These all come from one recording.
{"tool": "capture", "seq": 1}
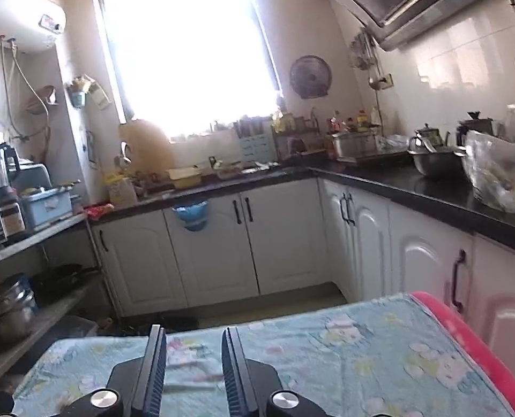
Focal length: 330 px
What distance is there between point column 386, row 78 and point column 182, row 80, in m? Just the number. 1.37
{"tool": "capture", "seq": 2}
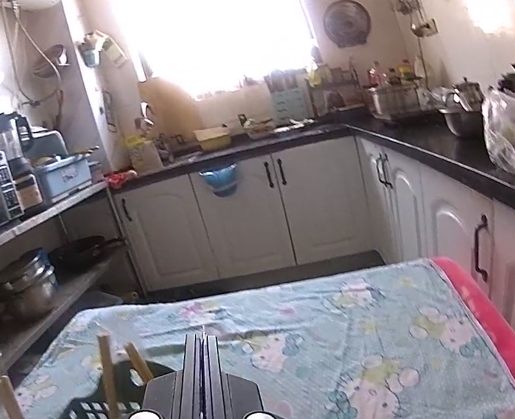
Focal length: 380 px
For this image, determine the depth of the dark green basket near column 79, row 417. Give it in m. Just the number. 0.30
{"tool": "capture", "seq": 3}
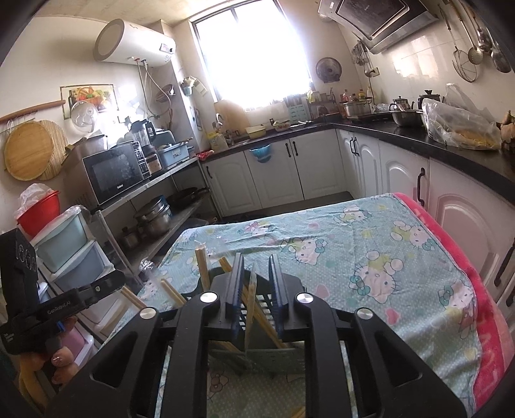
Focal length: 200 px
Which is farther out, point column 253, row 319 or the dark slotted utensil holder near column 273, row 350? point column 253, row 319
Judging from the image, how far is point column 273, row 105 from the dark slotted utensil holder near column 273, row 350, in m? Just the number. 2.23
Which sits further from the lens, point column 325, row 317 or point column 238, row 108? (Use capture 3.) point column 238, row 108
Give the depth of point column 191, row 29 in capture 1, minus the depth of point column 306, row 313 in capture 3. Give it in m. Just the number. 2.09
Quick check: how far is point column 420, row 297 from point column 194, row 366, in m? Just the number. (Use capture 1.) 0.44
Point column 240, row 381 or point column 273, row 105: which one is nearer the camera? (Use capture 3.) point column 240, row 381
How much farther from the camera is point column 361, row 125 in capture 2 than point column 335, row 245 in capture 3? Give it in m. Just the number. 1.17
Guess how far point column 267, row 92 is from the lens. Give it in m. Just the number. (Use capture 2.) 2.24
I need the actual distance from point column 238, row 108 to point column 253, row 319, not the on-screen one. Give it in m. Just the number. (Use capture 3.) 2.24
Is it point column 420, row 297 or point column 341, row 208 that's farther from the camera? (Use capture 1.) point column 341, row 208
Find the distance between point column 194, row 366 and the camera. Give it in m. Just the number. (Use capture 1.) 0.48
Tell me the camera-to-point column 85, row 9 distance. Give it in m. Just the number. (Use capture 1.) 1.98
